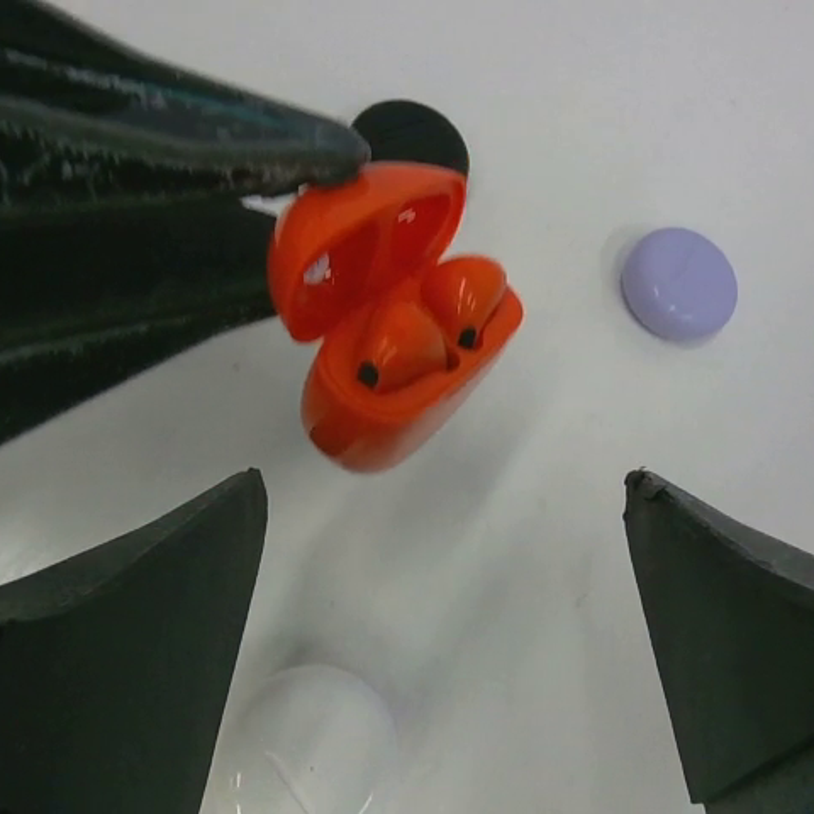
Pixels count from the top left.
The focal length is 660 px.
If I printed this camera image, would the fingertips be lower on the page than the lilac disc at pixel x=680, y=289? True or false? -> True.
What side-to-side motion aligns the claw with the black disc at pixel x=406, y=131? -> Maybe 1.5 cm to the left.
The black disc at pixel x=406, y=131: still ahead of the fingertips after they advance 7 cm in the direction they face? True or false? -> True.
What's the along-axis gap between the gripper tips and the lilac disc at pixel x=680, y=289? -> 12.0 cm in the pointing direction.
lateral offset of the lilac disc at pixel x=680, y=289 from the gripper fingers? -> Best guess: 9.3 cm to the right.
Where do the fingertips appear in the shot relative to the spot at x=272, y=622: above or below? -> The fingertips appear above the spot at x=272, y=622 in the shot.
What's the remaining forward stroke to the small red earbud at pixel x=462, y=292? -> About 0.6 cm, forward only.
